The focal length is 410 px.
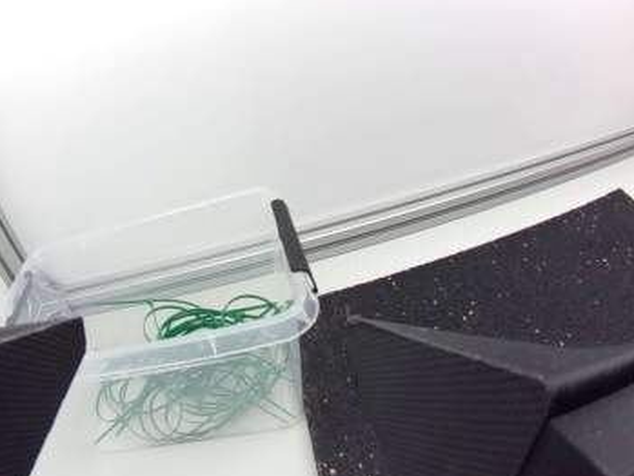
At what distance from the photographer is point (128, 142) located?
46.6 centimetres

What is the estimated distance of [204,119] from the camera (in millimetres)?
478

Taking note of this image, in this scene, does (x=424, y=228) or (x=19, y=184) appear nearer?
(x=19, y=184)

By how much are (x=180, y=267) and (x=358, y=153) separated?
29.2 centimetres

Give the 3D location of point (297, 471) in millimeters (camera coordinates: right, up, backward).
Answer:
(-7, -210, -332)

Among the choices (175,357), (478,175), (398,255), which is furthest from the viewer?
(478,175)

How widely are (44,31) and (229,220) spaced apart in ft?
1.044

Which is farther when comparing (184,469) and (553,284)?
(553,284)

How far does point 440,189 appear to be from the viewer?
2.000 ft

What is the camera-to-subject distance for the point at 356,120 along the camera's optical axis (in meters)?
0.532

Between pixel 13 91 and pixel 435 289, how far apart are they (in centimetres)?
57.3

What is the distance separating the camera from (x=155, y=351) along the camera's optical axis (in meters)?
0.249

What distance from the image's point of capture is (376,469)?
1.034 feet

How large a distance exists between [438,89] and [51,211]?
1.870 ft

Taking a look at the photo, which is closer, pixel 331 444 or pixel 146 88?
pixel 331 444

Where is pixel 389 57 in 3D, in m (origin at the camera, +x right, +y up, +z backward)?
(0.104, 0.228, -0.495)

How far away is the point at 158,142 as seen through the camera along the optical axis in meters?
0.478

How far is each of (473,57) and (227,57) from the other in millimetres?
345

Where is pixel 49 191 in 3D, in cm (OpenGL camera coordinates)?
(-35.6, 6.2, -46.8)

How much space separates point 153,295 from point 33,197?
222mm

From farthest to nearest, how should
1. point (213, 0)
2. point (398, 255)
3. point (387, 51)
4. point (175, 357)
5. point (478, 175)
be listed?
point (478, 175), point (398, 255), point (387, 51), point (213, 0), point (175, 357)

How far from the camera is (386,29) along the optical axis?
473 millimetres

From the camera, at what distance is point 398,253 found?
22.23 inches
